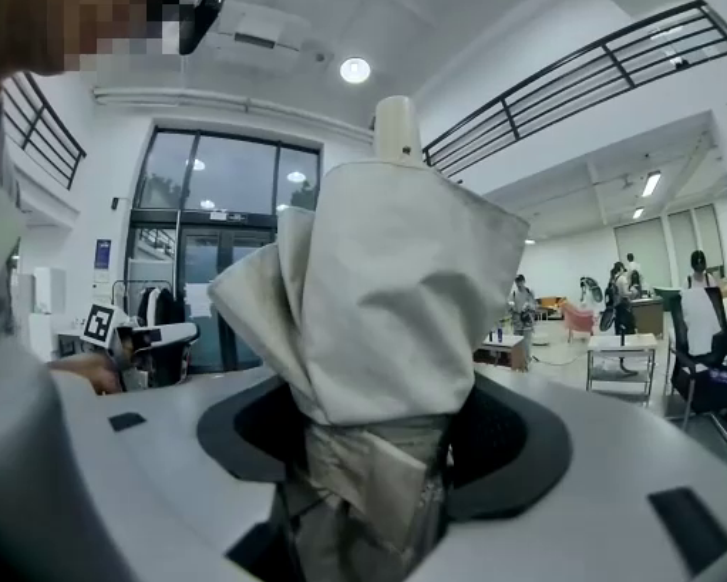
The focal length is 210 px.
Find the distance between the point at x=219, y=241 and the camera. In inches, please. 134.7 inches
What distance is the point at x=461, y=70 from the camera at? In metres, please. 2.214 metres
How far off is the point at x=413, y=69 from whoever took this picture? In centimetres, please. 262.4 centimetres
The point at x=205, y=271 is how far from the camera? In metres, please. 3.329 metres
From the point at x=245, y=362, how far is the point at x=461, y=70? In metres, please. 6.312 metres
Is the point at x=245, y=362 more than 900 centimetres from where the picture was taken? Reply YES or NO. NO
